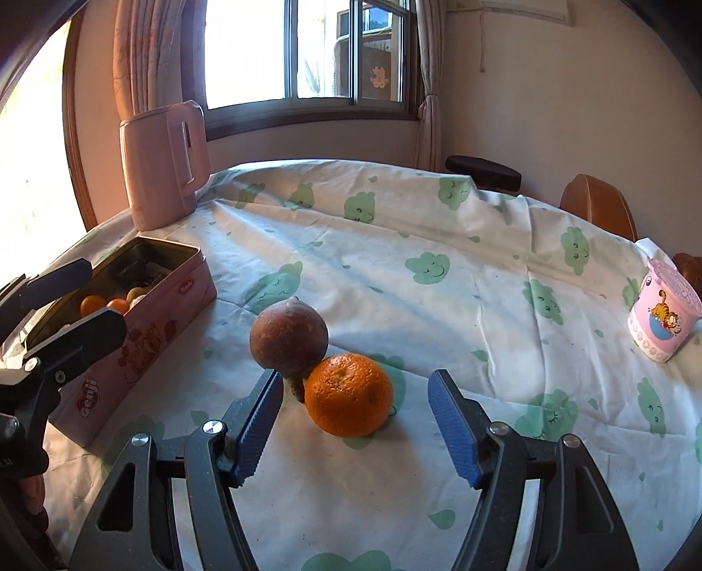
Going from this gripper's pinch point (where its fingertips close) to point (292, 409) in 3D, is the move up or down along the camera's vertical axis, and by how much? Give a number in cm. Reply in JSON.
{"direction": "down", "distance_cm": 2.6}

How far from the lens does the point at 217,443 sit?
6.5cm

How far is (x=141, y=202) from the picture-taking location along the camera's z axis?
335 millimetres

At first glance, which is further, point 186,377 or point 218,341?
point 218,341

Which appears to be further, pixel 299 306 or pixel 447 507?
pixel 299 306

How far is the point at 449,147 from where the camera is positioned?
205.1 cm

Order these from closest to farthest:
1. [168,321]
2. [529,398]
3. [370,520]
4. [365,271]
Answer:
[370,520] < [529,398] < [168,321] < [365,271]

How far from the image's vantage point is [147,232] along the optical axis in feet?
1.178

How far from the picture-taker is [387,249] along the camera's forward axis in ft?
0.936

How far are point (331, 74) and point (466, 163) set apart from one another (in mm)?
1119

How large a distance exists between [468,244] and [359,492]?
27.2cm

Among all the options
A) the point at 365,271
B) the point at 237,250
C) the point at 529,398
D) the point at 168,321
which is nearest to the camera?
the point at 529,398

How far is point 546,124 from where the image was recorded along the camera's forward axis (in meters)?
1.360

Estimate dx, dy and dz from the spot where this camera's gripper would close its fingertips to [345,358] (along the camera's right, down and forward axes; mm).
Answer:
(-5, -8, 6)

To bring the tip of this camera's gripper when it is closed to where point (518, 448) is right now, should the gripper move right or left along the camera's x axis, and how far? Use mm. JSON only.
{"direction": "right", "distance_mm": 47}

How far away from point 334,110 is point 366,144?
0.365 meters

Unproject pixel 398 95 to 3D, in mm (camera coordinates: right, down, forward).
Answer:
(357, -1656, 1672)

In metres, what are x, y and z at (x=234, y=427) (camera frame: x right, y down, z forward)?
(-0.038, 0.039, 0.073)

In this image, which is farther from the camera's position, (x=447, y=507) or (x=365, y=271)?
(x=365, y=271)

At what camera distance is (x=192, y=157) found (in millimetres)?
340

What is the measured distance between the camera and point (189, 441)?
6.2cm

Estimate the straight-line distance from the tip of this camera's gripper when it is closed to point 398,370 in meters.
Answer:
0.048

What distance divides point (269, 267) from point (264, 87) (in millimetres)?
1378

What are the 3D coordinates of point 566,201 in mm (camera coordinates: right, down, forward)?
(1346, -640, 1225)

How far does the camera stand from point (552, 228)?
10.17 inches

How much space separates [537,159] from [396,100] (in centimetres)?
124.3

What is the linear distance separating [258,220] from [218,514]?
34.9 cm
